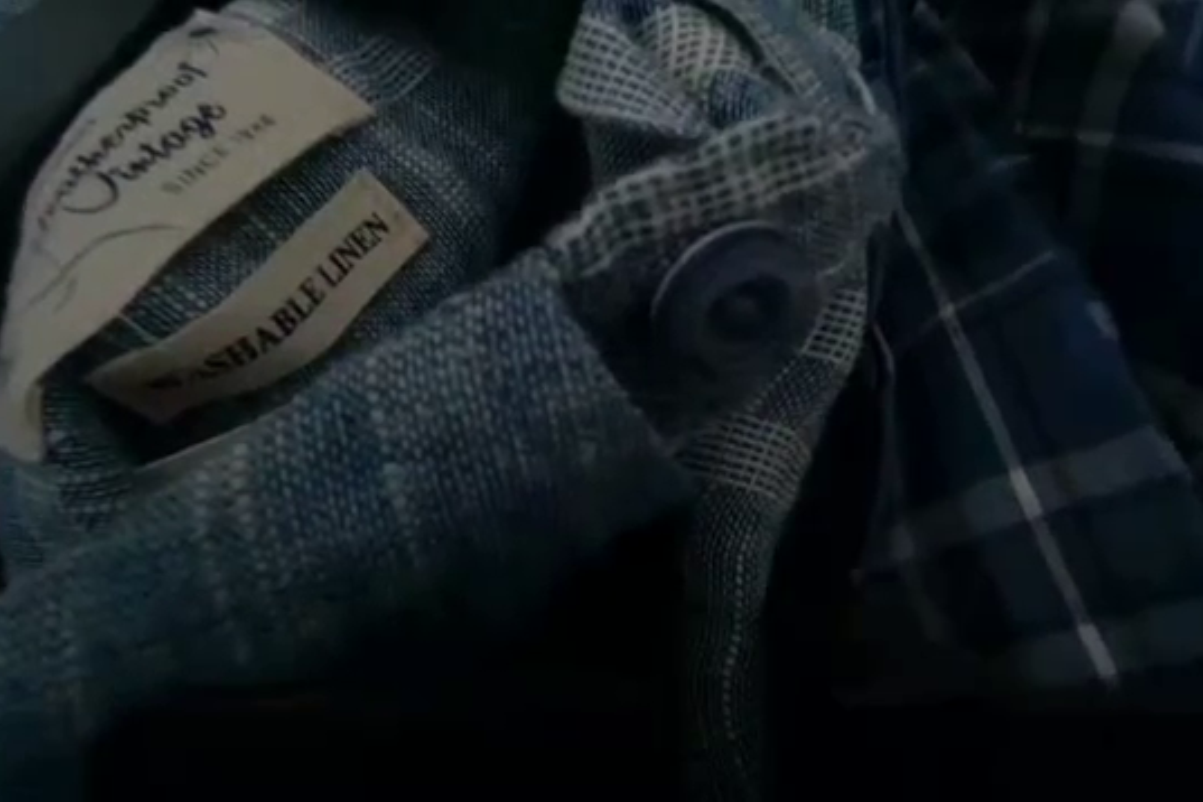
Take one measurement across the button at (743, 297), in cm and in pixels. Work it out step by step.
Actual size ~ 1.7 cm
Endpoints: (676, 365), (796, 244)
Size in the image = sqrt((796 - 676)**2 + (365 - 244)**2) = 170 px
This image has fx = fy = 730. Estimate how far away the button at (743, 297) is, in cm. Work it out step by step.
Distance from the camera = focal length * actual size / size in the image = 730 * 1.7 / 170 = 7.3 cm
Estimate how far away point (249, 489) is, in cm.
6.7
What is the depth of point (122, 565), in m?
0.067
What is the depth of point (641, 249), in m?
0.068
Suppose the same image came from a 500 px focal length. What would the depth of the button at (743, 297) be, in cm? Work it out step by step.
Distance from the camera = focal length * actual size / size in the image = 500 * 1.7 / 170 = 5.0 cm
